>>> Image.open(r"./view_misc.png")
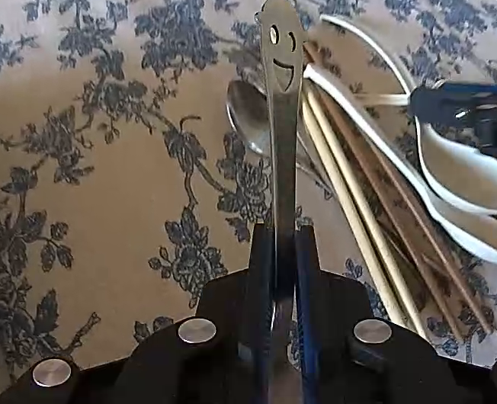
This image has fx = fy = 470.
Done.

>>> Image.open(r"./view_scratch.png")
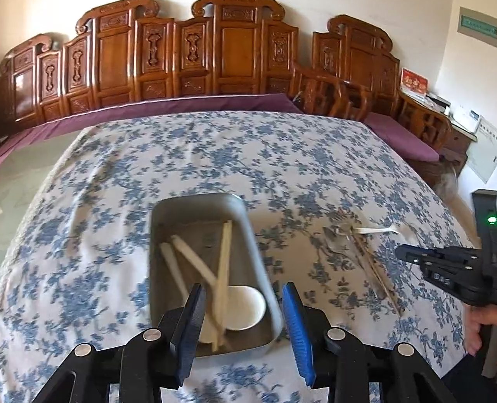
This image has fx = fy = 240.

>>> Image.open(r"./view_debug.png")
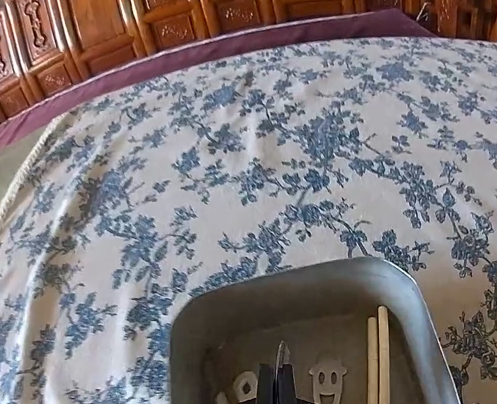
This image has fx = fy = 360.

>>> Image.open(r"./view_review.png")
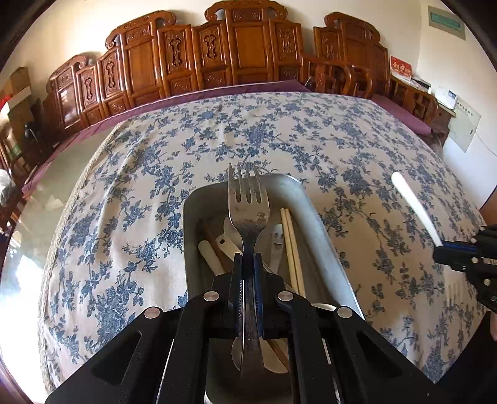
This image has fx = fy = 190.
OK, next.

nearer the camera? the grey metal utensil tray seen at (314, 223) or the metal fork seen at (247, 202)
The metal fork.
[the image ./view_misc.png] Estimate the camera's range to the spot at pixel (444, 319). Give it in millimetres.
Approx. 202 mm.
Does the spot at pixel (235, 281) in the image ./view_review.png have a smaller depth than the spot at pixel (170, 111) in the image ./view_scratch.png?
Yes.
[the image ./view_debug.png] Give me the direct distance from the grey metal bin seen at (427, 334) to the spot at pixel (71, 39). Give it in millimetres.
Approx. 1382 mm.
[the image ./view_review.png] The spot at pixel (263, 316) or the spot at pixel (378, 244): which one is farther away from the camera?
The spot at pixel (378, 244).
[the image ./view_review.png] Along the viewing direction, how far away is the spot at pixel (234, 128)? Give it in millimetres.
Approx. 384 mm.
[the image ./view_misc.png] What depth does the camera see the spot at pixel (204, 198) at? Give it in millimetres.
Approx. 216 mm.
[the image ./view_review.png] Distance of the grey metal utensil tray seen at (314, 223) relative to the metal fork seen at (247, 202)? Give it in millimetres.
Approx. 71 mm.
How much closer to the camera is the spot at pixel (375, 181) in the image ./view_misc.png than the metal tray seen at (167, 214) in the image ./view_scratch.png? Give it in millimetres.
94 mm.
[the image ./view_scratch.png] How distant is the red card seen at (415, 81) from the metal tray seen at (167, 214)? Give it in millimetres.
Approx. 1976 mm.
